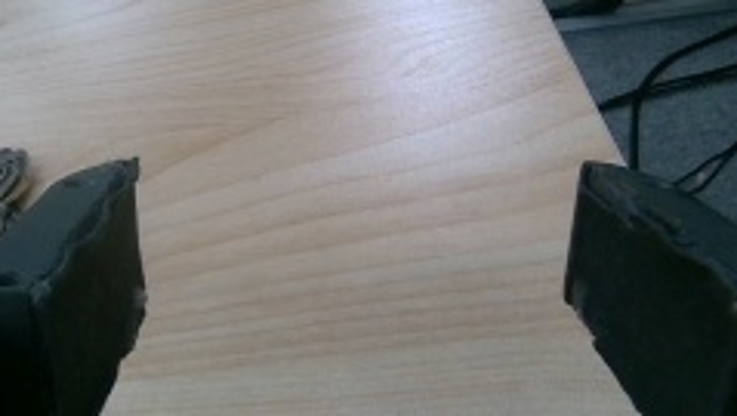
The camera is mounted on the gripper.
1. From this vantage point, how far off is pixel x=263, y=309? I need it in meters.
Maybe 0.153 meters.
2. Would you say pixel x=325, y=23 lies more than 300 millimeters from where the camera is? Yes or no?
no
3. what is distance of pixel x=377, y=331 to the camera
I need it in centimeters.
14.7 centimeters.
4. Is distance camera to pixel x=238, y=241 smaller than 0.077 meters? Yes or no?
no
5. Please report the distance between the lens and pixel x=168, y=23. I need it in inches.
Somewhere near 9.9 inches.
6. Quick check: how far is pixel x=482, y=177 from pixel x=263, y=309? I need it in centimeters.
6.5 centimeters or so.
